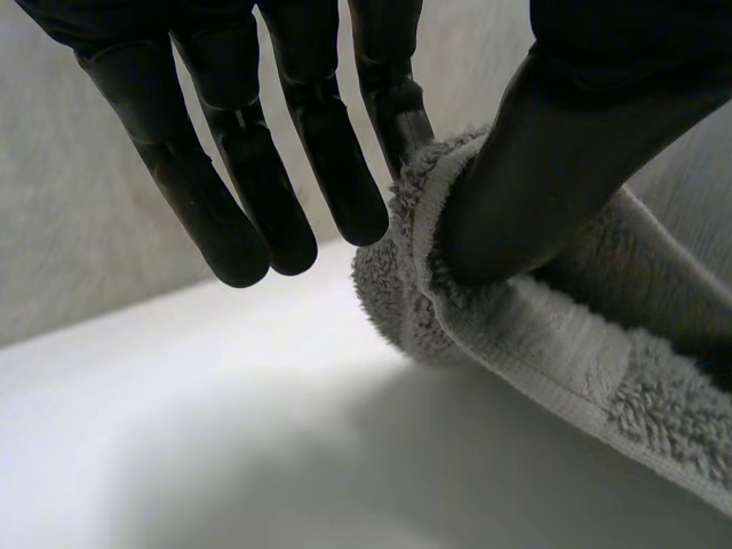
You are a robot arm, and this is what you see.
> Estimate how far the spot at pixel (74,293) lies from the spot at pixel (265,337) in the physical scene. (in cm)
27.2 centimeters
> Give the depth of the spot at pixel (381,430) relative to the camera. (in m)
0.224 meters
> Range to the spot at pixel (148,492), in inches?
8.2 inches
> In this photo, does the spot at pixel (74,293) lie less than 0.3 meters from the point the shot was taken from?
No
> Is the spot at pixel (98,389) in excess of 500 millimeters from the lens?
No
